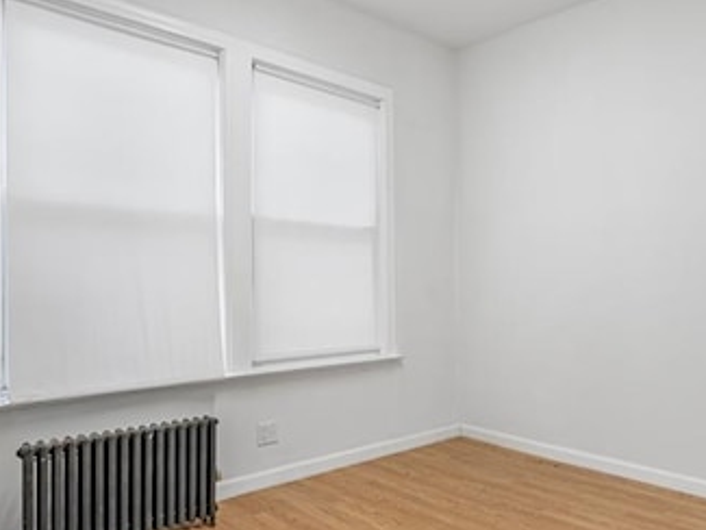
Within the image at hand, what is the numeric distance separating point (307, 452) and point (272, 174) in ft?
5.78

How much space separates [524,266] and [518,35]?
1729 millimetres

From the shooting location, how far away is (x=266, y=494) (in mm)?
3469

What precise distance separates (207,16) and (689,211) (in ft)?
9.78

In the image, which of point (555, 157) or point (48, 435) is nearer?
point (48, 435)

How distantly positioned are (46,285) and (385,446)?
7.66 ft

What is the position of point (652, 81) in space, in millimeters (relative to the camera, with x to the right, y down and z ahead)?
(1859, -1134, 3378)

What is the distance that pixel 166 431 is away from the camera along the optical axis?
3.09 meters

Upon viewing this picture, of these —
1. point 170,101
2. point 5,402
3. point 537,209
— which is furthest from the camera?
point 537,209

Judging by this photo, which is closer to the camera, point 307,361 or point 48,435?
point 48,435

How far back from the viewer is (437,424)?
177 inches

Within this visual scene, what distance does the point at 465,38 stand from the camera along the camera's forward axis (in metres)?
4.54

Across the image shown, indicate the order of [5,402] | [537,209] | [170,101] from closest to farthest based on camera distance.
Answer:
[5,402] < [170,101] < [537,209]

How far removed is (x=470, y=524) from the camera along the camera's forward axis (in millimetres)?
2861

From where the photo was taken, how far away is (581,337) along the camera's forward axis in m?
3.73

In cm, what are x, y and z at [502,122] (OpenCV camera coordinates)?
(117, -108, 436)

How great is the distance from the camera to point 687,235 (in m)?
3.16

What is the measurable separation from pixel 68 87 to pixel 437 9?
238 cm

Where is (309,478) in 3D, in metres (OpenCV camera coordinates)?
(-0.24, 1.34, 3.70)

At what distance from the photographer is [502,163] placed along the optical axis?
435cm

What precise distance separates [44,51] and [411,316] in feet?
8.83

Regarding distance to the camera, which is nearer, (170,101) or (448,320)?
(170,101)

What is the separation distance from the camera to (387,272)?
14.0ft
